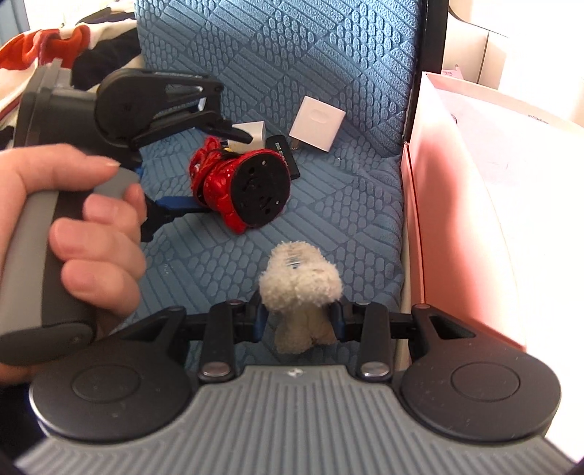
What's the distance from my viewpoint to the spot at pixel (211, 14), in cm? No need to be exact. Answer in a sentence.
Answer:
From where the picture was taken, the spot at pixel (211, 14) is about 23 cm away.
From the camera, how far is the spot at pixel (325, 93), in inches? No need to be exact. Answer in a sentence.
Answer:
In camera coordinates, the spot at pixel (325, 93) has a depth of 11 in.
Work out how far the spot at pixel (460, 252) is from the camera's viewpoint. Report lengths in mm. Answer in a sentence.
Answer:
Seen from the camera, the spot at pixel (460, 252) lies at a depth of 115 mm.
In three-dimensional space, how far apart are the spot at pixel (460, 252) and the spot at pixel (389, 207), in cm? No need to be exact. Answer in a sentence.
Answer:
Taking depth into account, the spot at pixel (460, 252) and the spot at pixel (389, 207) are 13 cm apart.
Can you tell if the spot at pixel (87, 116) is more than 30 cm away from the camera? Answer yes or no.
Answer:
No
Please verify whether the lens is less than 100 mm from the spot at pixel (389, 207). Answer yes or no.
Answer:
No
